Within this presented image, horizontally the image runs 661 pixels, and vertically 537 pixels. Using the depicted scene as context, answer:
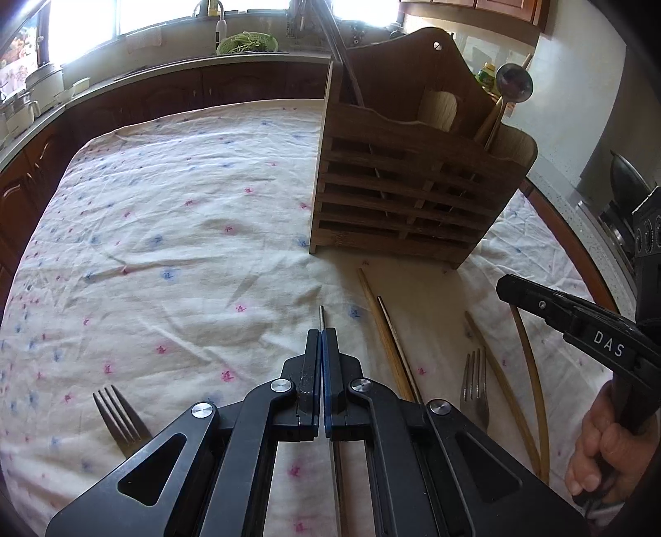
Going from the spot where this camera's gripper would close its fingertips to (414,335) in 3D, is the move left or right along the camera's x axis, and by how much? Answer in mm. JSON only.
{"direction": "right", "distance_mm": 68}

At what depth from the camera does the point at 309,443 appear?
0.382ft

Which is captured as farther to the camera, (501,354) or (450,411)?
(501,354)

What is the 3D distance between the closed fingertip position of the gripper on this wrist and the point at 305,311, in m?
0.038

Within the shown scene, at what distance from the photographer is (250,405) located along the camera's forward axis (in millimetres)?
68

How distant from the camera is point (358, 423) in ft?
0.214

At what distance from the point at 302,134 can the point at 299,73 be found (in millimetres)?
827

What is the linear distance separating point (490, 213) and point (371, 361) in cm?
14.0

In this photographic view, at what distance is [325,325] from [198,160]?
0.800ft

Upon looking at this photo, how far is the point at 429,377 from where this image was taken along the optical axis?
0.486 ft

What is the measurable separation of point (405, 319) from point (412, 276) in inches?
1.66

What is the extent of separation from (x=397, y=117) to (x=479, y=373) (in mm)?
199

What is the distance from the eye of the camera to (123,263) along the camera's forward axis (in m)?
0.164

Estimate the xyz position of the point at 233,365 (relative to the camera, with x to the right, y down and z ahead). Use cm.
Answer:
(-5.0, 5.5, 13.7)

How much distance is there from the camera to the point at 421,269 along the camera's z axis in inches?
8.07

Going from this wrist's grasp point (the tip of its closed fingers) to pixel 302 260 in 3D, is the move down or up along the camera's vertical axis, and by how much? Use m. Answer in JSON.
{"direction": "up", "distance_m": 0.043}

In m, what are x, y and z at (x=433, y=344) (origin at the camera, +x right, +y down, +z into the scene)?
(0.082, 0.052, 0.164)

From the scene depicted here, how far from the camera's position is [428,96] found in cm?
13.4

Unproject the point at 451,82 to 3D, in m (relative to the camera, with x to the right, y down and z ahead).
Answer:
(0.100, -0.141, 0.132)

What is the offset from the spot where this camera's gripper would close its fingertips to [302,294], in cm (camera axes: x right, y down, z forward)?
(-1.0, -1.9, 4.3)

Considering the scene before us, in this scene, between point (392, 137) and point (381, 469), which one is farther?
point (392, 137)

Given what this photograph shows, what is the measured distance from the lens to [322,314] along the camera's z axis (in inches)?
6.56

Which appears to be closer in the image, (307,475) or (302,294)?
(307,475)

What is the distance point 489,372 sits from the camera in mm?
153

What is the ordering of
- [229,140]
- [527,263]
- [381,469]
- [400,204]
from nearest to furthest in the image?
[381,469]
[400,204]
[527,263]
[229,140]

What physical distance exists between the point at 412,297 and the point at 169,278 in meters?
0.183

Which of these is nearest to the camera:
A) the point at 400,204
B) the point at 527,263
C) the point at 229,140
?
the point at 400,204
